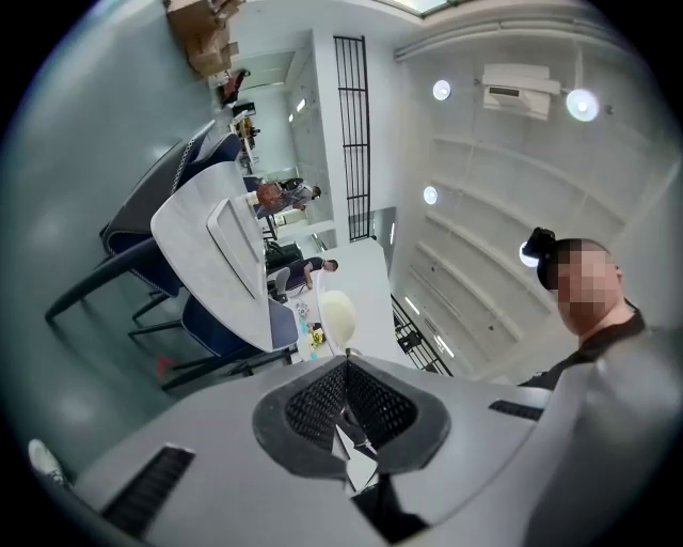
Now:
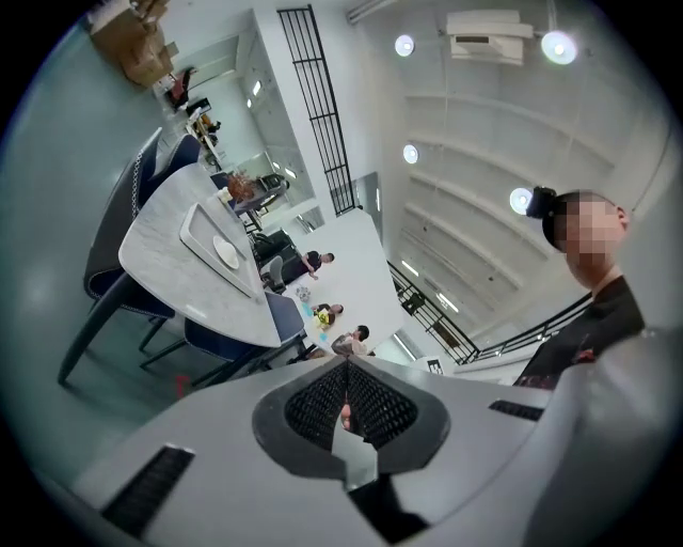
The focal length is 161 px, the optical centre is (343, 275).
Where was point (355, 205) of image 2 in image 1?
[370, 235]
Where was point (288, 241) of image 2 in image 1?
[299, 256]
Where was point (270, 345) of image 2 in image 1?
[262, 348]
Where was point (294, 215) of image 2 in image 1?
[309, 232]
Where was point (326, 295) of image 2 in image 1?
[323, 316]
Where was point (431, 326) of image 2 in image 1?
[424, 367]
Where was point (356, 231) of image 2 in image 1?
[366, 259]
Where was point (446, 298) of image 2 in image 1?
[443, 341]
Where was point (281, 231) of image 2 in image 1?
[294, 244]
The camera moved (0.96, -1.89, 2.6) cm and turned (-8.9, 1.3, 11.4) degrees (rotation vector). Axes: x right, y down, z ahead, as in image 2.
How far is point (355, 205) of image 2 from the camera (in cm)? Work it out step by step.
Same point in image 1: (370, 235)
Lens distortion: small
Without the rotation = (370, 235) rotated by (8.9, -1.3, -11.4) degrees = (356, 203)
Parallax in y = 203 - 205 = -2 px, too small to triangulate
Estimated depth ≈ 554.7 cm
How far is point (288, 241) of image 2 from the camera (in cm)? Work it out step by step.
Same point in image 1: (299, 256)
Lens distortion: small
Without the rotation = (299, 256) rotated by (8.9, -1.3, -11.4) degrees = (288, 240)
Parallax in y = 240 - 241 = -1 px, too small to triangulate
Estimated depth ≈ 375.2 cm
